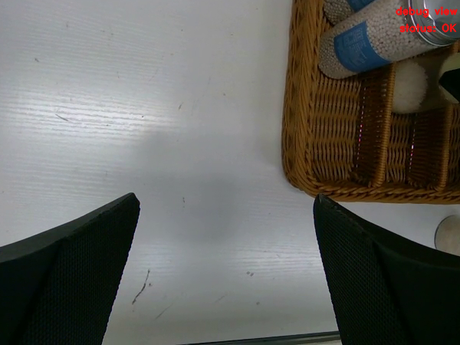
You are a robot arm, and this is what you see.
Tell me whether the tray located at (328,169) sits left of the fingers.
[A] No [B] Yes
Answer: A
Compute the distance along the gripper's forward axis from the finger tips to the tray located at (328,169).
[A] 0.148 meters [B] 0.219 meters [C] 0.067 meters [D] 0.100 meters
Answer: A
